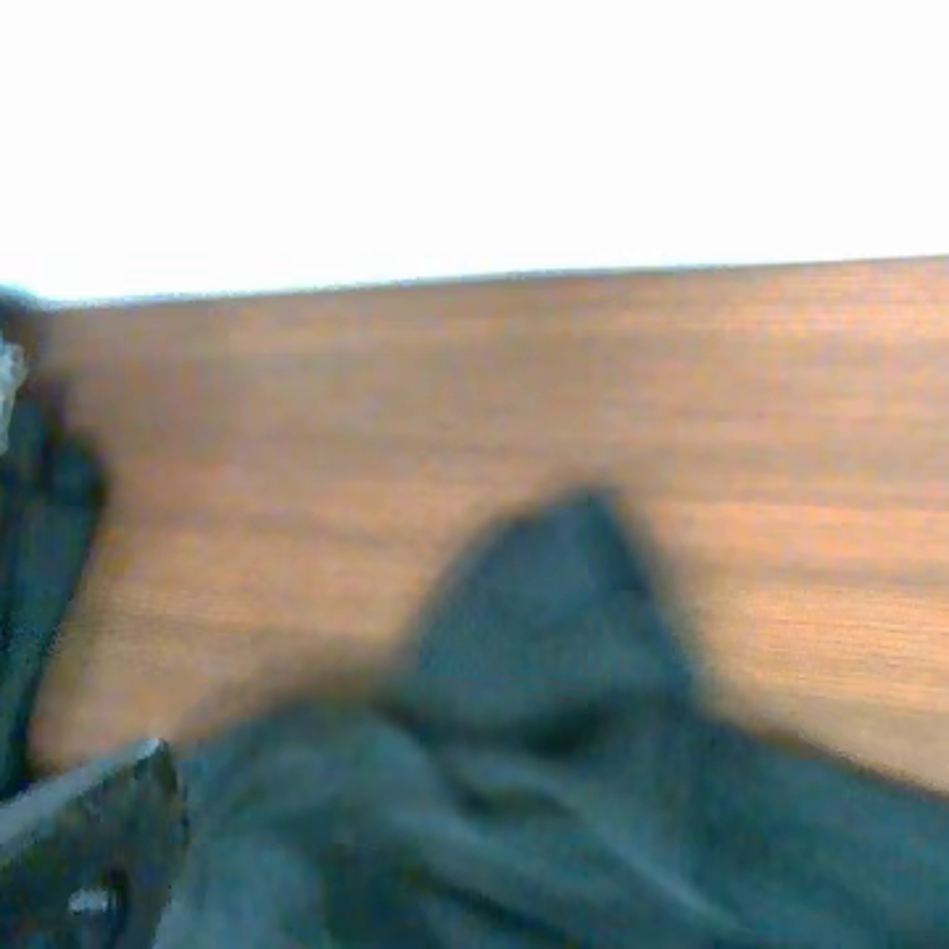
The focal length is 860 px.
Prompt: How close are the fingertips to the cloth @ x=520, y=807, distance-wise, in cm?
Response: About 20.1 centimeters

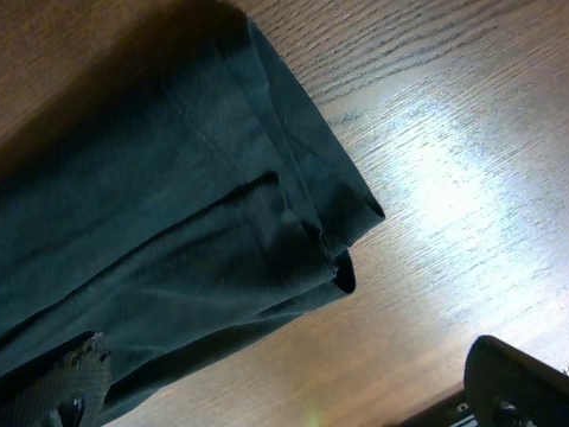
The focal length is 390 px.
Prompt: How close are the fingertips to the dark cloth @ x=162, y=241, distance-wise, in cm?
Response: About 12.4 centimeters

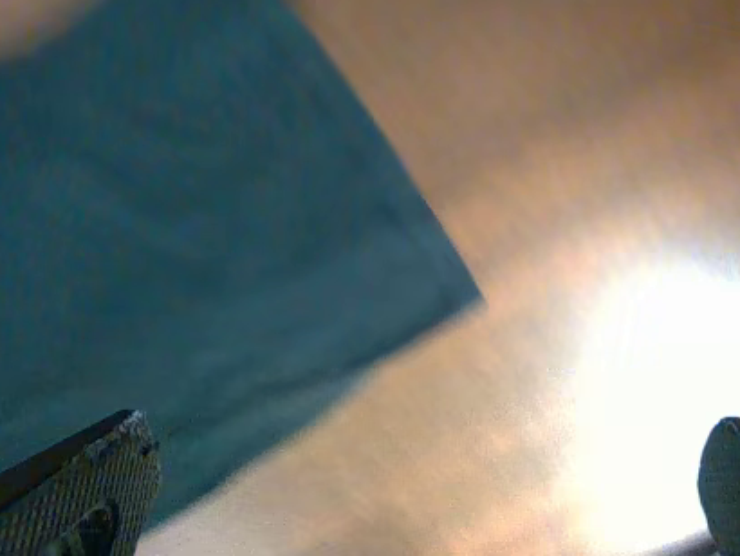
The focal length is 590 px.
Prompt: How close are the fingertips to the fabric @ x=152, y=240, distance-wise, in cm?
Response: About 38.0 centimeters

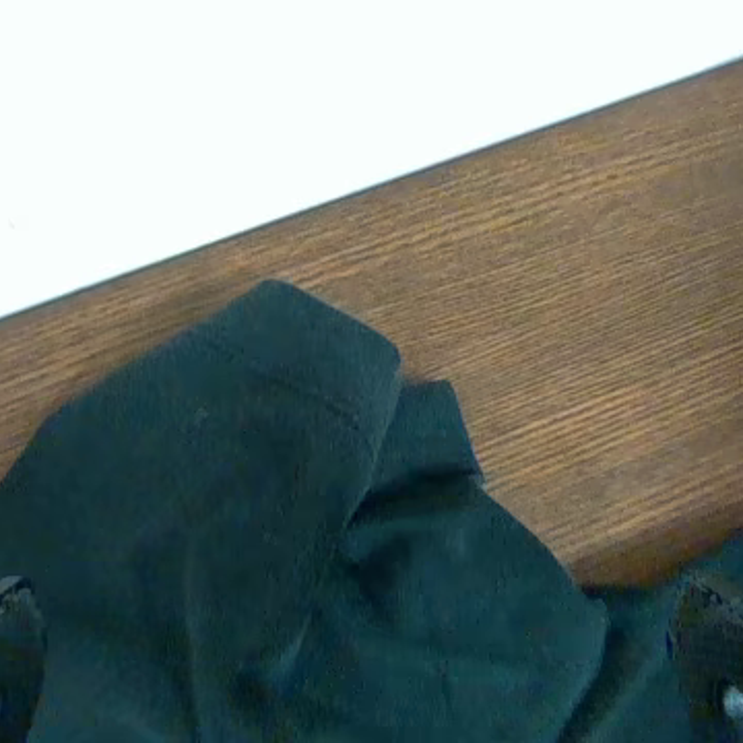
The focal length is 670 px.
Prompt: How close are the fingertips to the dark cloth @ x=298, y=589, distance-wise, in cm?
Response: About 8.7 centimeters

